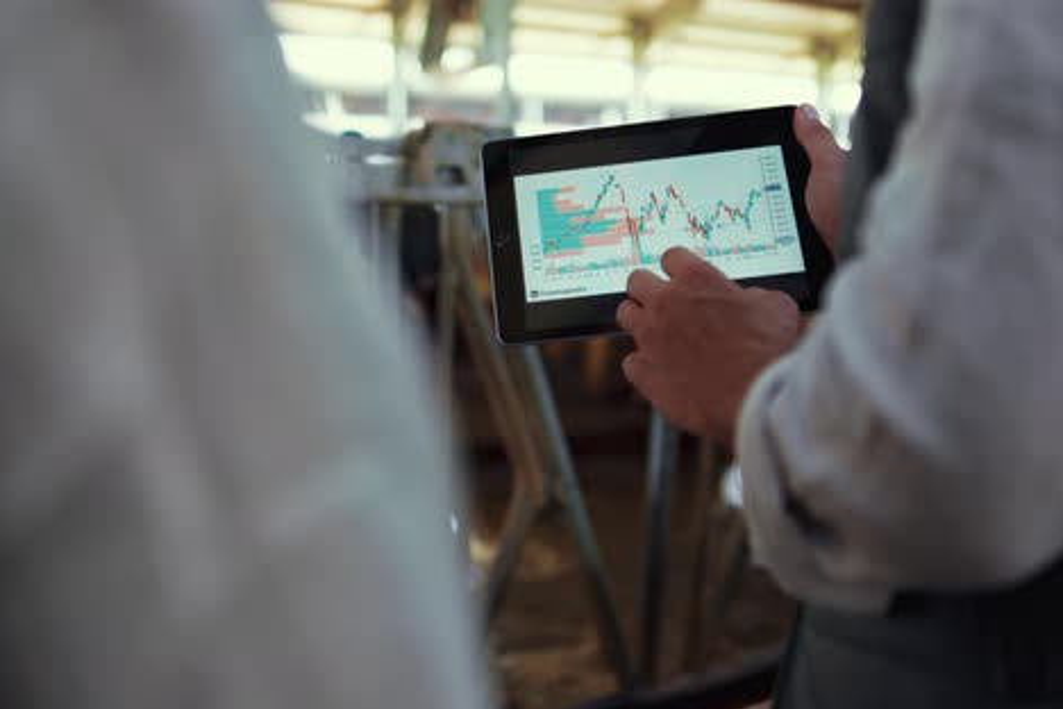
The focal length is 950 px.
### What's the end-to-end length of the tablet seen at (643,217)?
22.5 cm

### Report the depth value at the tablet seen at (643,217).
67.0 cm

